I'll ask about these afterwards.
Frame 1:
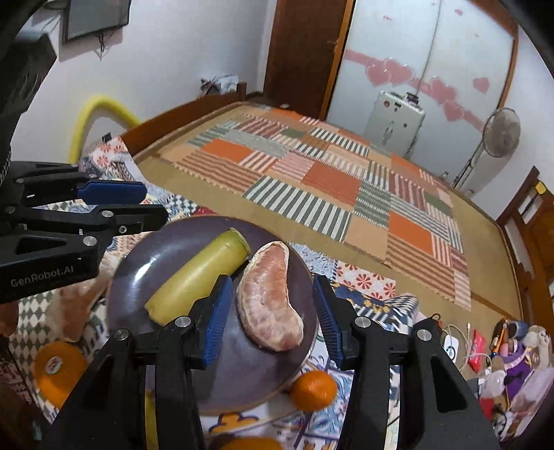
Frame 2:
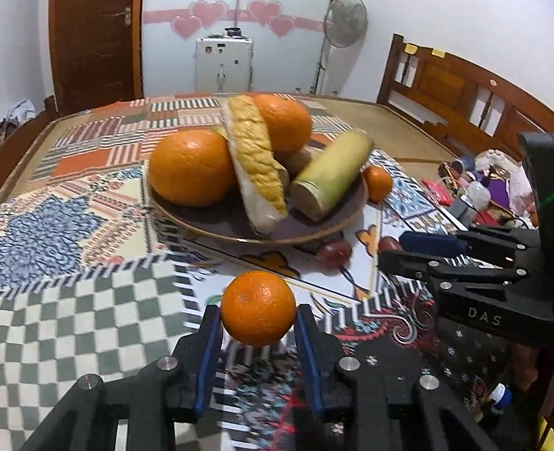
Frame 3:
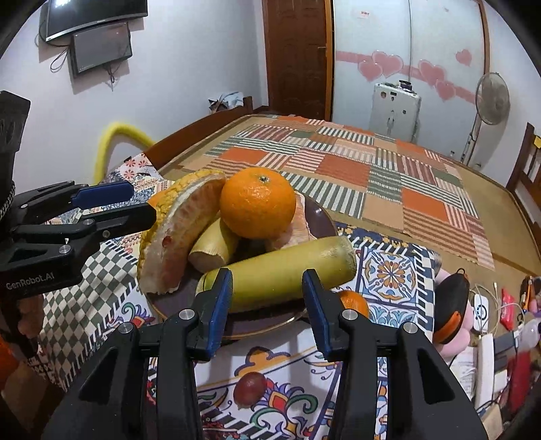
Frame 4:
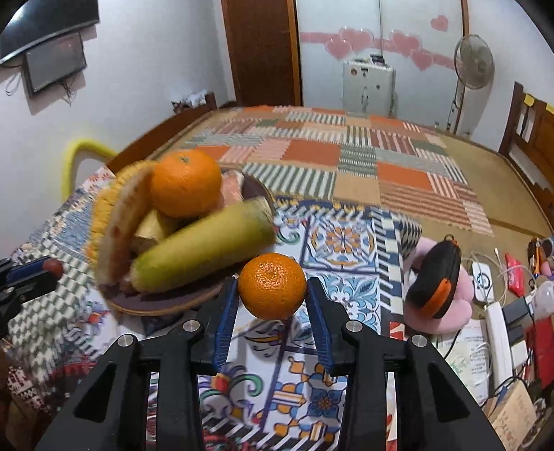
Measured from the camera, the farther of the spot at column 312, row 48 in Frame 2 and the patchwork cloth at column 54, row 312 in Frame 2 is the spot at column 312, row 48 in Frame 2.
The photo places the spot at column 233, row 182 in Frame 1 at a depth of 61 centimetres.
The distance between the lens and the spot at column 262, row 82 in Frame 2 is 197 centimetres.
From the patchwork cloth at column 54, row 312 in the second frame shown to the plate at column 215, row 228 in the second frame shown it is 13 centimetres.
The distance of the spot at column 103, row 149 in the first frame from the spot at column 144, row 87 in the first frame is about 90 centimetres.
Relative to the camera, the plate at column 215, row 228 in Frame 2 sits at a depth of 18 centimetres.
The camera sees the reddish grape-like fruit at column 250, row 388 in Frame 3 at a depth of 11 centimetres.
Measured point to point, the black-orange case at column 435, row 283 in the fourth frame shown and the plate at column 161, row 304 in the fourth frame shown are 30 centimetres apart.
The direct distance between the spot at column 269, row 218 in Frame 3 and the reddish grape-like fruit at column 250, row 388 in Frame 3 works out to 12 centimetres.
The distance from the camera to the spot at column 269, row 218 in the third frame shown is 15 centimetres.
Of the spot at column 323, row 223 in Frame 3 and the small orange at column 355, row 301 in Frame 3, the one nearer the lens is the small orange at column 355, row 301 in Frame 3.
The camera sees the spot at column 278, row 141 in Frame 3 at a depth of 88 centimetres.
